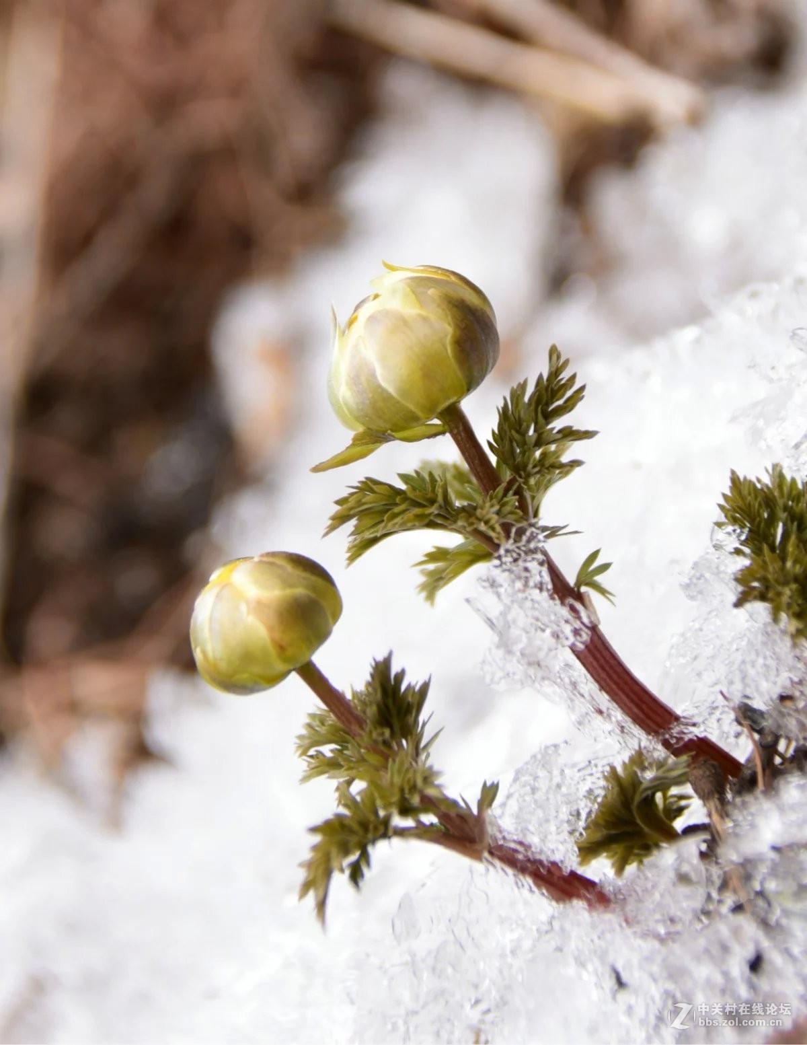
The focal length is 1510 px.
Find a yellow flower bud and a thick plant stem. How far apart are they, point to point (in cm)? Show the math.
Yellow flower bud: pixel (411, 349), depth ≈ 14.6 cm
Thick plant stem: pixel (597, 642), depth ≈ 15.9 cm
Difference in the image plane ≈ 3.5 cm
Depth difference = 15.9 − 14.6 = 1.3 cm
Distance = √(difference in the image plane² + depth difference²) = √(3.5² + 1.3²) = 3.7 cm
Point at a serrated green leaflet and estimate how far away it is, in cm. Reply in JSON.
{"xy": [539, 433], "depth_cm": 15.6}
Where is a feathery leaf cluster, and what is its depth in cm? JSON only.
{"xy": [460, 492], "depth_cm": 16.7}
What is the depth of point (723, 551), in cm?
16.1
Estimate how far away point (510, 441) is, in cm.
15.6
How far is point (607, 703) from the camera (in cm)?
16.3
